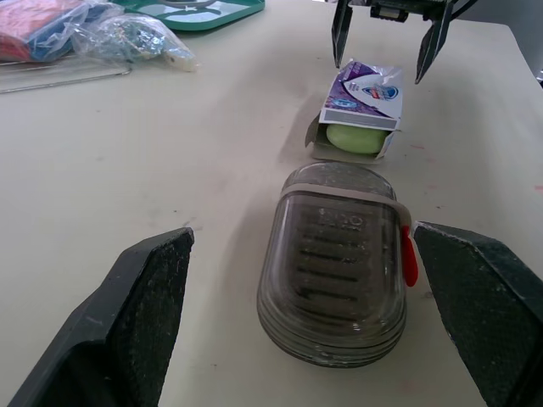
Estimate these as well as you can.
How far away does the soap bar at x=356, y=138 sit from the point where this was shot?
253 mm
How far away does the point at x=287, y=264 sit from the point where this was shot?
142 mm
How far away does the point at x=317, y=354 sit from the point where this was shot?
130 mm
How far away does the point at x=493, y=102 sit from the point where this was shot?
350 mm
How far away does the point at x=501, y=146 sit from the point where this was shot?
287 mm
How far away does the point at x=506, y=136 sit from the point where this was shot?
299 mm
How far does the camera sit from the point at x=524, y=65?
435 mm
